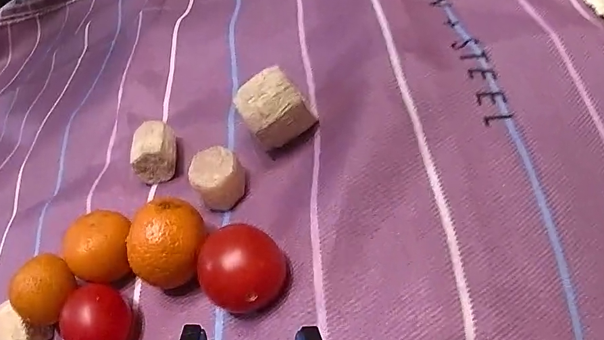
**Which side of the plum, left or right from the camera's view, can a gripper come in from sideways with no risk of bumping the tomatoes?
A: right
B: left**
B: left

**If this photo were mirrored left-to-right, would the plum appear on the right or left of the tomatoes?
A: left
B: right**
B: right

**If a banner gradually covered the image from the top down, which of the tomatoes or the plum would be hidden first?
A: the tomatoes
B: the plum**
A: the tomatoes

